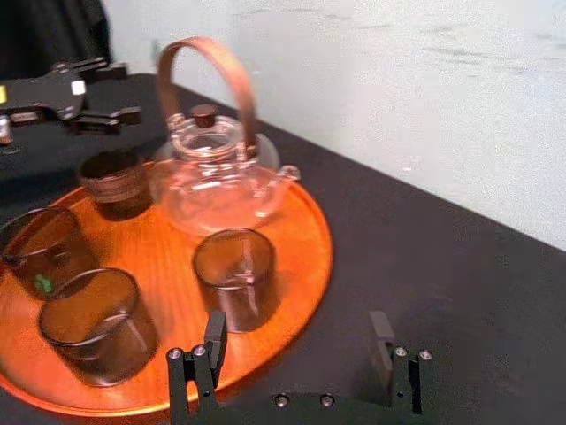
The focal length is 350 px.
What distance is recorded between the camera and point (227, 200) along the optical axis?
0.343 metres

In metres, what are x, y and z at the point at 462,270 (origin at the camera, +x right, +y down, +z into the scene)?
(0.170, 0.051, 0.334)

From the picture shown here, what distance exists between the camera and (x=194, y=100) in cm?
69.8

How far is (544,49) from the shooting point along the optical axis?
29.8 cm

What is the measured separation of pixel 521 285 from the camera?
0.318 metres

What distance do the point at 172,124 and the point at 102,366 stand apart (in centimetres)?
24.8

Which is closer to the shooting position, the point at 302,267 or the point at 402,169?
the point at 302,267

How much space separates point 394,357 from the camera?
149mm

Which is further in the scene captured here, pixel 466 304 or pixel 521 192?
pixel 521 192

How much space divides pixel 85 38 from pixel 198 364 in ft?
3.331

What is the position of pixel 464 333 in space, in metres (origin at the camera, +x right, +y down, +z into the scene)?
(0.147, 0.094, 0.283)

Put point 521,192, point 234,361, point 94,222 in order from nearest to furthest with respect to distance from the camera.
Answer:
point 234,361 → point 521,192 → point 94,222

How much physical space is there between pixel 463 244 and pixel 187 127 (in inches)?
12.35

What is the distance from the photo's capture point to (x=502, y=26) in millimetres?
310

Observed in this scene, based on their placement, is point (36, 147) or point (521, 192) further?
point (36, 147)

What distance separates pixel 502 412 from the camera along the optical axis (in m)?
0.236

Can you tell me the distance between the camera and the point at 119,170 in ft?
1.380

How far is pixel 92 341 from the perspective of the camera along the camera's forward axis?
0.218 metres

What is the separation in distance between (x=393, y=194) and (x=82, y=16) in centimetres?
89.8

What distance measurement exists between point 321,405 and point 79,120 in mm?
364

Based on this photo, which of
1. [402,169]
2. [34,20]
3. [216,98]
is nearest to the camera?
[402,169]

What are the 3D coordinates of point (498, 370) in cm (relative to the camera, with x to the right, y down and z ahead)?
(16.0, 11.4, 25.8)

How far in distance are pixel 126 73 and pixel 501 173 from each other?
0.445m
